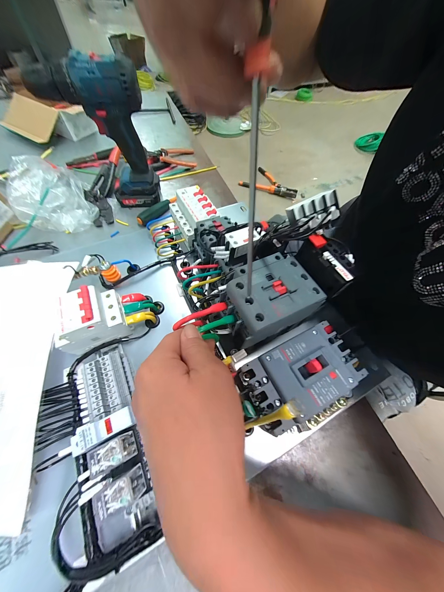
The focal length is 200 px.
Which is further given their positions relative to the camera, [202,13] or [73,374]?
[73,374]

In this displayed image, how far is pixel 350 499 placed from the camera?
0.222 meters

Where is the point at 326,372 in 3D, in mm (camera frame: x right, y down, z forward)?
(114, 84, 215)

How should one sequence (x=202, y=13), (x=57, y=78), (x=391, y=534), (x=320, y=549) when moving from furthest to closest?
1. (x=57, y=78)
2. (x=391, y=534)
3. (x=320, y=549)
4. (x=202, y=13)

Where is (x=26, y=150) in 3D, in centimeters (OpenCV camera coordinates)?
(-54.5, -40.7, 54.6)

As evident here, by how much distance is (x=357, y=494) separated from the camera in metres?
0.224

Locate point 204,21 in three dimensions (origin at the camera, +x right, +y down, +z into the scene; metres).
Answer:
(-0.007, -0.101, 0.072)

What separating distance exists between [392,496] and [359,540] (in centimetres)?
16.2

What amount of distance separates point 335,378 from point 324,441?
0.104 m

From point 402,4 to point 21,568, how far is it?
609 mm

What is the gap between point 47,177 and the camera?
0.383 m

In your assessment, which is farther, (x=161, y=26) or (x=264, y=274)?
(x=264, y=274)

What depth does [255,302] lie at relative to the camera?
201 mm

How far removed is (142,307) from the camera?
286mm

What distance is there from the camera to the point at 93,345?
0.870 ft

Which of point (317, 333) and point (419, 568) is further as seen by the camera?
point (317, 333)

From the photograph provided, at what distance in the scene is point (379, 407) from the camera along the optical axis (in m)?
0.342

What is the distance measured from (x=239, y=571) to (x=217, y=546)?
0.013 meters

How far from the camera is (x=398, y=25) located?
17.8cm

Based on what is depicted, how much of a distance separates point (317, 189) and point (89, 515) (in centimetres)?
191.0

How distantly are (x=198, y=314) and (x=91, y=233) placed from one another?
0.331 meters

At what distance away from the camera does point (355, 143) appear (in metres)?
1.915

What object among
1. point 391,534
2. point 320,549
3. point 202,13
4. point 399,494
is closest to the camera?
point 202,13
